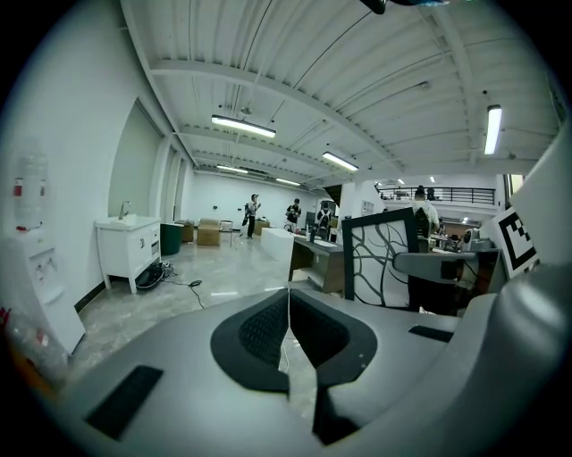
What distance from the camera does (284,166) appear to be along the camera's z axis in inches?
195.64

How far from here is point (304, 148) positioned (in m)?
3.38

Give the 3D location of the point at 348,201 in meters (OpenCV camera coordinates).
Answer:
(2.332, -0.933, 4.922)

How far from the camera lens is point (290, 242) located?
10.494 feet

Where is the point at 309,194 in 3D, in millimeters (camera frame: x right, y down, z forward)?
(919, -1309, 5518)

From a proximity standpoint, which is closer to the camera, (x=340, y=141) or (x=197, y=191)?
(x=340, y=141)

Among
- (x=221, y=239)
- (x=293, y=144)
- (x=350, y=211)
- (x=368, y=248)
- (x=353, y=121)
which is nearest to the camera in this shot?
(x=368, y=248)

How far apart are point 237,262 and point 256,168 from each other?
3673 millimetres

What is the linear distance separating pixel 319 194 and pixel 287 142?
9.559 feet

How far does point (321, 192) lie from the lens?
18.438 feet

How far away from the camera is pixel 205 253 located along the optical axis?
2864mm

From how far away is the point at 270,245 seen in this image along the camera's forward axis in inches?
143.26

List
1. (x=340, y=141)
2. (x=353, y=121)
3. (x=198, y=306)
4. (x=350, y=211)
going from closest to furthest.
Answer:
(x=198, y=306) → (x=353, y=121) → (x=340, y=141) → (x=350, y=211)

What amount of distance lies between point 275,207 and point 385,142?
167.54 inches

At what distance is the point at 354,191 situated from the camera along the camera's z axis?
4.50 metres

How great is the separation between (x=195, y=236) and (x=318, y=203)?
16.439 ft

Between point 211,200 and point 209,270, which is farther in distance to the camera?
point 211,200

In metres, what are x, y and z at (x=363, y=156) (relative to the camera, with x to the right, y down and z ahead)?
(2.059, -1.878, 3.170)

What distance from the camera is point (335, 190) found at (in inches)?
203.39

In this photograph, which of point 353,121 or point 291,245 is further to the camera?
point 291,245

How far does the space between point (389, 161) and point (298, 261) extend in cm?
319.2

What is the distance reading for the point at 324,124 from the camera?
87.83 inches

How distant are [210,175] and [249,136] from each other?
2.72 meters
